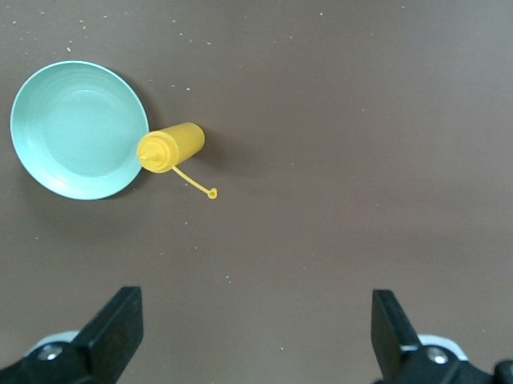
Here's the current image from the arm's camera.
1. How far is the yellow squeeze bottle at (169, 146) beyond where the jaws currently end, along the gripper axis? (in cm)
About 27.5 centimeters
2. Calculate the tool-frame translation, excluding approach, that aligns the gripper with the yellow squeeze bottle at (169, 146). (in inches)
Left: 4.5 inches / up: 1.5 inches
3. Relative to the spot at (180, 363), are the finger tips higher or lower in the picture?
Higher
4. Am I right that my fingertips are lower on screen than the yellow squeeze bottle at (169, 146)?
Yes
